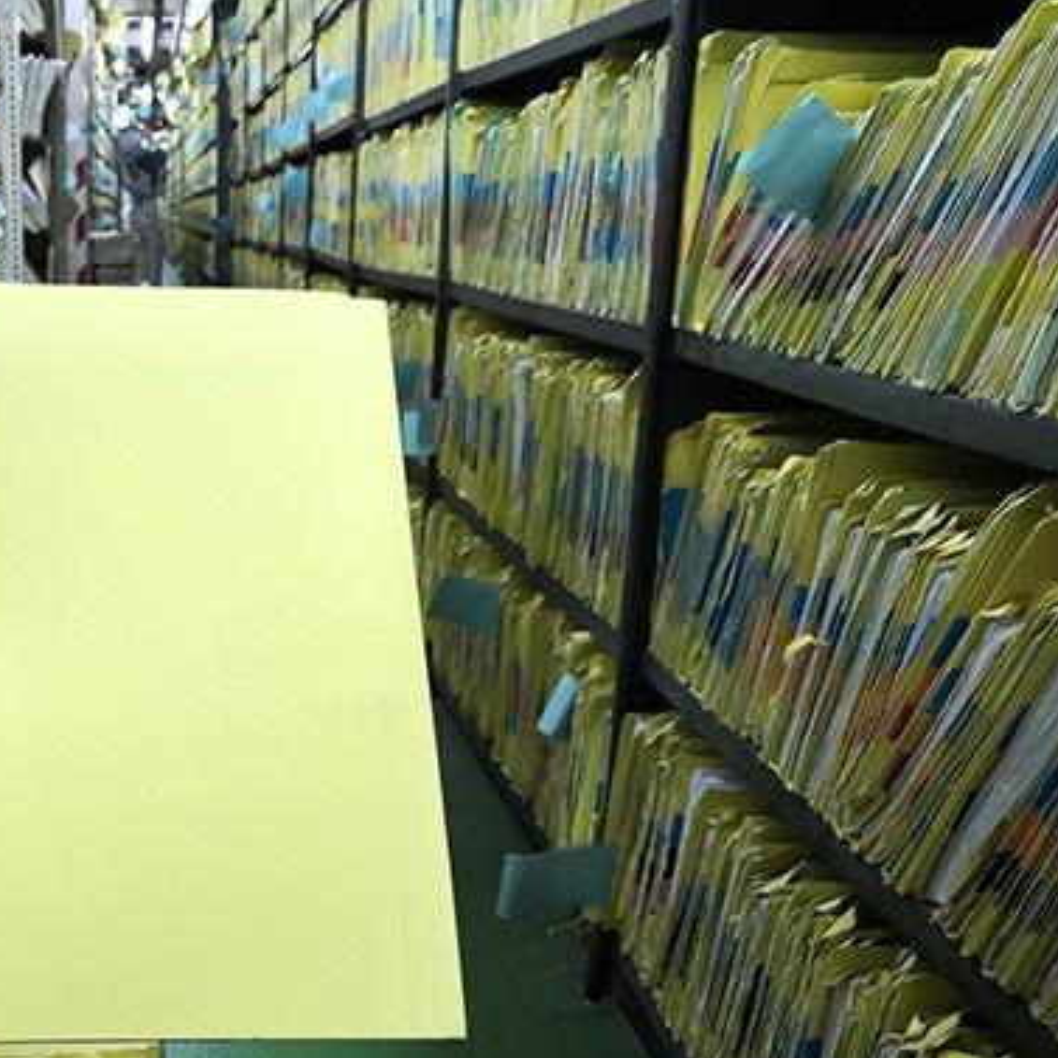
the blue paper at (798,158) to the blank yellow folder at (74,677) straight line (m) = 0.693
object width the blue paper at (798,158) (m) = 0.070
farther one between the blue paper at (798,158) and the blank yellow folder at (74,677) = blue paper
